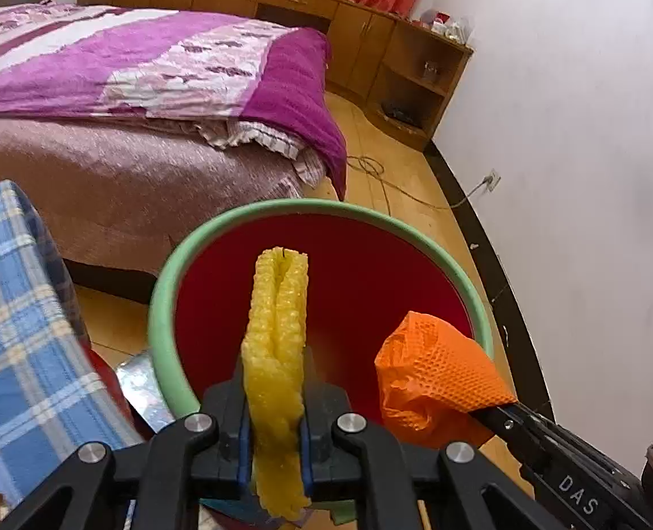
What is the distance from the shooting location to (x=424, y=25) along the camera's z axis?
6.717 feet

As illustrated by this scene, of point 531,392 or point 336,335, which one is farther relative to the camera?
point 531,392

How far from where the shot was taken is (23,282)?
0.188 metres

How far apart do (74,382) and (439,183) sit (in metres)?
2.084

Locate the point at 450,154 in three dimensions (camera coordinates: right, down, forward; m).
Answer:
(0.754, -0.648, 1.930)

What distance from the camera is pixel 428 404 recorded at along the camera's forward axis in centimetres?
14.5

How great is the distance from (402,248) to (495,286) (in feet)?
3.957

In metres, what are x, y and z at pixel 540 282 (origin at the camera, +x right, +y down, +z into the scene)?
(0.778, 0.061, 1.098)

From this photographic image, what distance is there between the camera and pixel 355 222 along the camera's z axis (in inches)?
12.55

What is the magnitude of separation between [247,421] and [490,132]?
6.029 feet

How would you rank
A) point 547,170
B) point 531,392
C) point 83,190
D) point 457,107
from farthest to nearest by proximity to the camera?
point 457,107
point 547,170
point 531,392
point 83,190

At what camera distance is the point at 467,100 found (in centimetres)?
179.4

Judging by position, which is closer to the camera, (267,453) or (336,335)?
(267,453)

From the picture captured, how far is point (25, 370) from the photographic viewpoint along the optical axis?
0.495 ft

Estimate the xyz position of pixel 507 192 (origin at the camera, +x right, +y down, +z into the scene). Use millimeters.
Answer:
(801, -309, 1367)

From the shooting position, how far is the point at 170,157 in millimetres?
537

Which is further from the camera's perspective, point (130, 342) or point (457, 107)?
point (457, 107)

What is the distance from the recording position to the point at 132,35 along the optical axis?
93.7 centimetres

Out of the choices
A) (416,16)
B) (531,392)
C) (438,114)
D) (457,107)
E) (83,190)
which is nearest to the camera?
(83,190)

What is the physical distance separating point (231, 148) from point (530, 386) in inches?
45.31

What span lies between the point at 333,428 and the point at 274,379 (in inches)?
0.79

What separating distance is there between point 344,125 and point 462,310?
2.114 metres

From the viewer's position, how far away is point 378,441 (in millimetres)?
72
